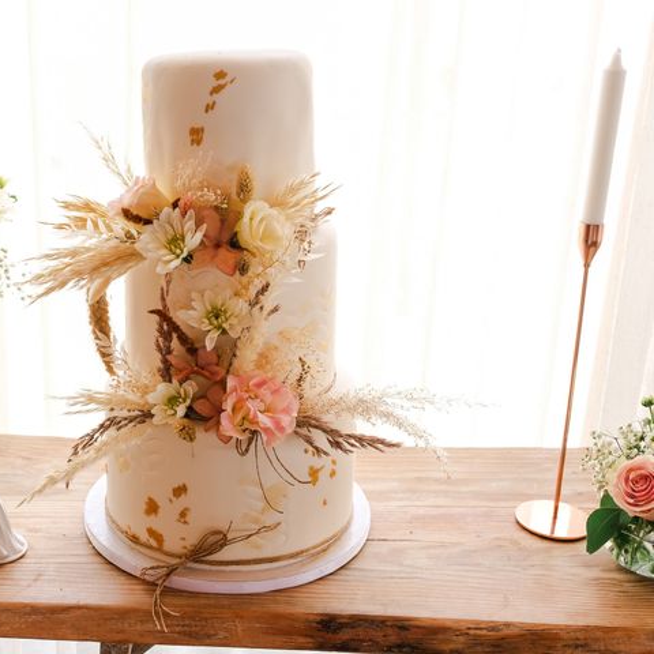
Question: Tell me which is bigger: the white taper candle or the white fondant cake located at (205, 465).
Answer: the white fondant cake

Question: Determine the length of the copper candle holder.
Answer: 0.32 m

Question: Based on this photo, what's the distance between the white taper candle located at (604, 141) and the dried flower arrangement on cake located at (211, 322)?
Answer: 0.41 m

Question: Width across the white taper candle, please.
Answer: 0.02 m

